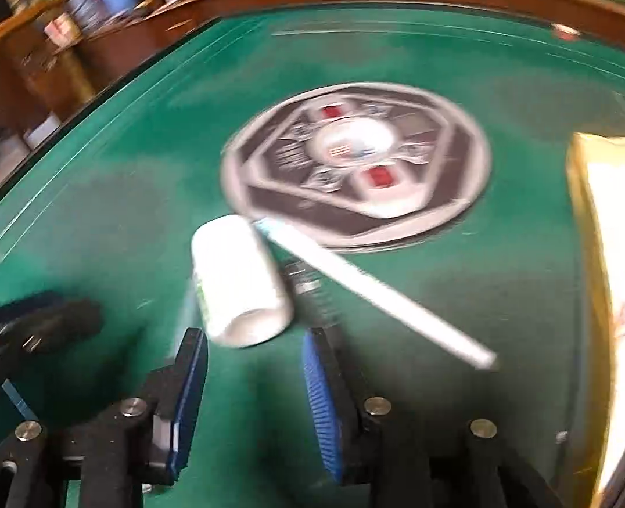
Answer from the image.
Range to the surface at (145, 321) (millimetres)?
About 180 millimetres.
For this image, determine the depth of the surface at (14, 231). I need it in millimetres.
About 265 millimetres.
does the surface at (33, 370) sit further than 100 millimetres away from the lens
Yes.
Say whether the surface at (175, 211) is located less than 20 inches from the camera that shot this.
Yes.
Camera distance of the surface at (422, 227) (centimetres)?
About 19.4 centimetres.
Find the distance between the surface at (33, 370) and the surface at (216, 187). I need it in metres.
About 0.180 metres.
